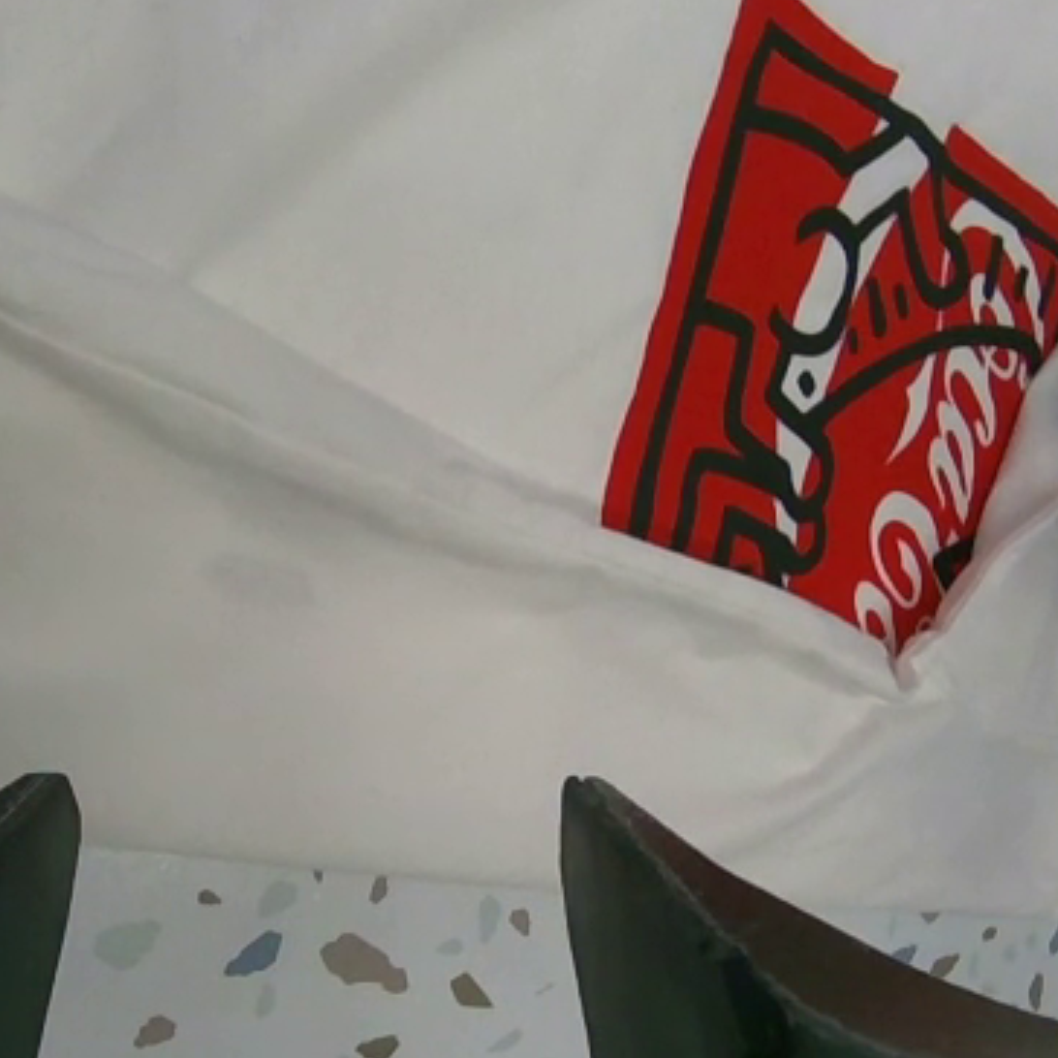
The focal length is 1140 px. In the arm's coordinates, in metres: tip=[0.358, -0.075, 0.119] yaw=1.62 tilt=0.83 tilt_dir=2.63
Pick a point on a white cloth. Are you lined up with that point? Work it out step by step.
White cloth: pixel (167, 344)
Spot straight below the gripper: (72, 648)
Gap right in the picture: about 0.022 m
Gap up in the picture: about 0.064 m
Picture right, in the arm's axes = (cos(yaw), sin(yaw)) = (cos(1.62), sin(1.62)) = (-0.049, 0.999)
Picture up, in the arm's axes = (-sin(yaw), cos(yaw)) = (-0.999, -0.049)
Move = gap right * picture right + gap up * picture up = 0.022 * (-0.049, 0.999) + 0.064 * (-0.999, -0.049) = (-0.065, 0.019) m
Goal = tip + move = (0.358, -0.075) + (-0.065, 0.019) = (0.293, -0.056) m
Distance to move = sqrt((-0.065)^2 + 0.019^2) = 0.068 m
Lined up (within 0.02 m)? 0.068 >= 0.02, so no
